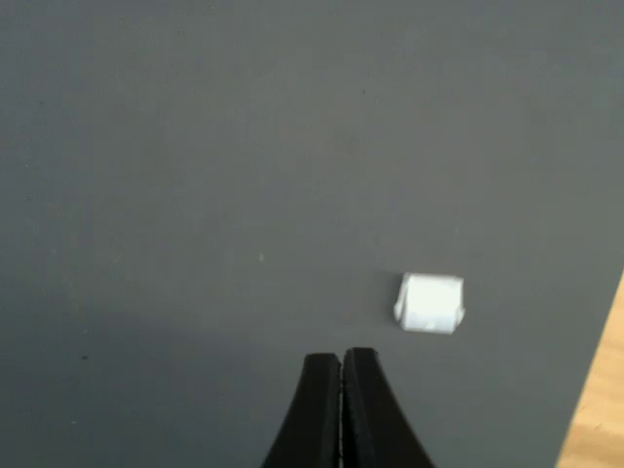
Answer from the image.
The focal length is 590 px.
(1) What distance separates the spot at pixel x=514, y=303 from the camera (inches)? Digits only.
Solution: 11.0
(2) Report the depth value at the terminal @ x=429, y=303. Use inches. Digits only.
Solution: 10.4
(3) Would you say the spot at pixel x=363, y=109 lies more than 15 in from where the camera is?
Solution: no
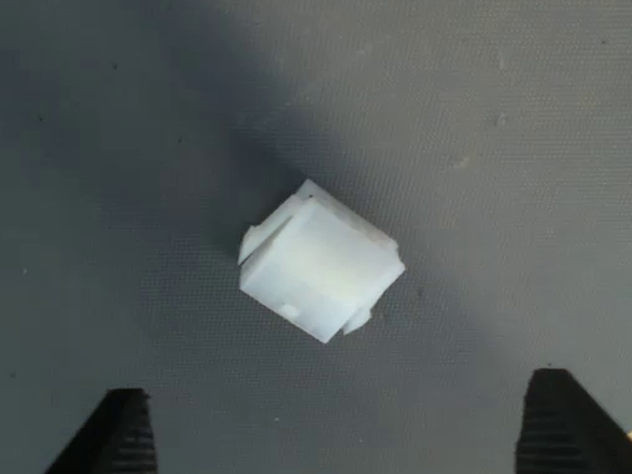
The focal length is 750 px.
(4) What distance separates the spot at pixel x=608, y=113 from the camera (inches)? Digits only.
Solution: 5.9
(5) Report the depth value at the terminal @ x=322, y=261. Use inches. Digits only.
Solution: 5.7
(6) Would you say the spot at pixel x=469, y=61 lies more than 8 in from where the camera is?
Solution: no
